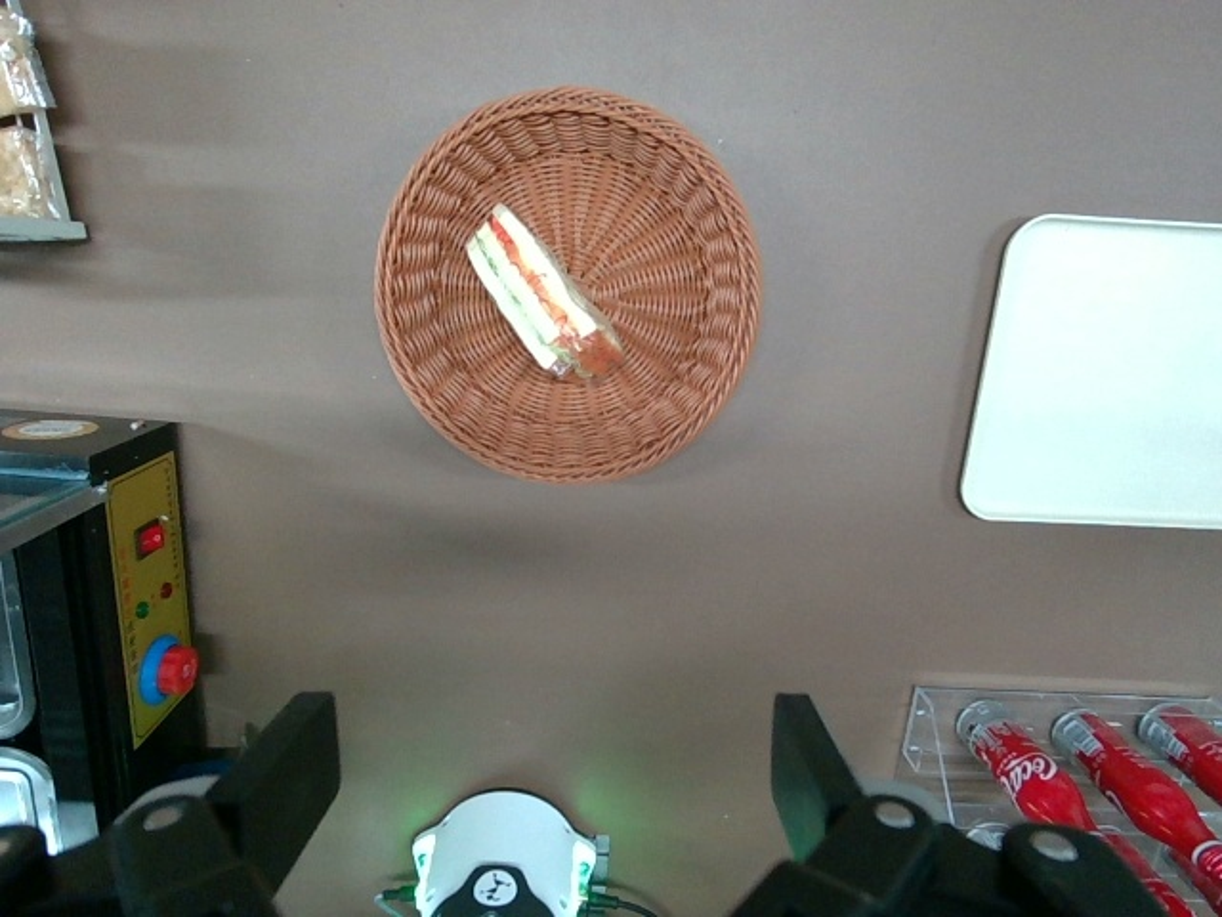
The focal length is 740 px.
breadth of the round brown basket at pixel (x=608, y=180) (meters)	0.290
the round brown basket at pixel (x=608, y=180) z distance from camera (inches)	22.9
